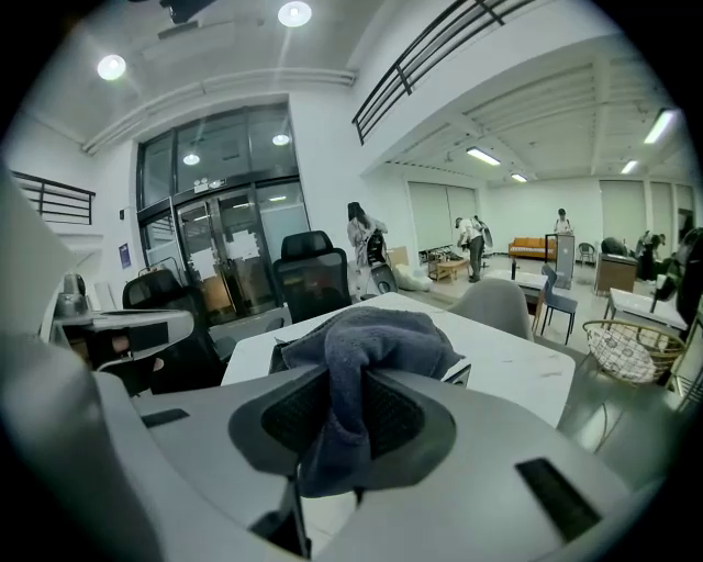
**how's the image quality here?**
well lit, a bit soft, with dark fisheye corners

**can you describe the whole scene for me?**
it's a large white room with a high ceiling, glass doors on the left and a railing up above. a dark bluish cloth hangs in the gripper up front, near a white table with chairs around it. further back there are a few people, an orange sofa and more tables and chairs.

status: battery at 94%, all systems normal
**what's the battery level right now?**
94%

**is the cloth seen at 361,351 closer than 5.6 in to the camera**
yep

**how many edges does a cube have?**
a cube has 12 edges.

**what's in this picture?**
a fisheye view of a bright indoor space with a dark cloth held over a white table, office chairs around it and a few people in the background.

